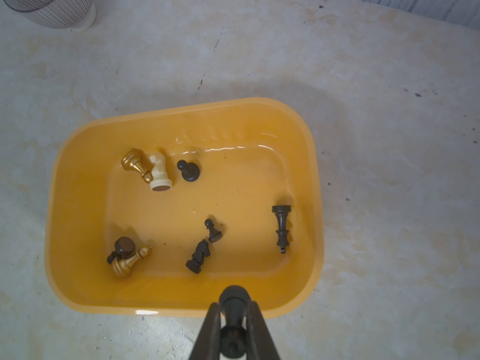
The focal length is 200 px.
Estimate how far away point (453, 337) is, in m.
0.179
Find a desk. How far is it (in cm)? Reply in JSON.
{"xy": [401, 217], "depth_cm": 19.9}
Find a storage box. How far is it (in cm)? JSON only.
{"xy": [74, 202], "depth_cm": 20.6}
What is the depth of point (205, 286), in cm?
20.1
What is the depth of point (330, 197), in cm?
21.3
